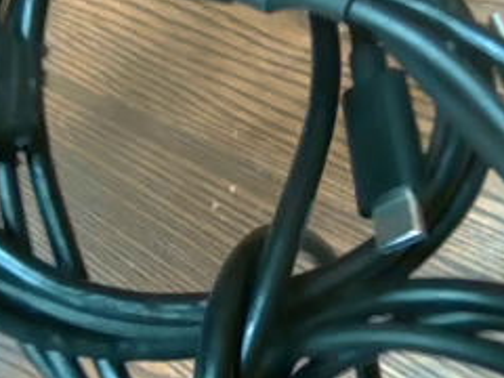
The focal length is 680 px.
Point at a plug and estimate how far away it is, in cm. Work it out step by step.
Position in the image: (379, 110)
Endpoints: (349, 150), (417, 141)
Size in pixels = √((417 - 349)² + (150 - 141)²) = 69 px
Actual size ≈ 1.1 cm
Distance from the camera = focal length × actual size / size in pixels = 680 × 1.1 / 69 = 10.8 cm
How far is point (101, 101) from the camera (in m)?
0.327
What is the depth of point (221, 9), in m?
0.293
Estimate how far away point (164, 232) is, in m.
0.294
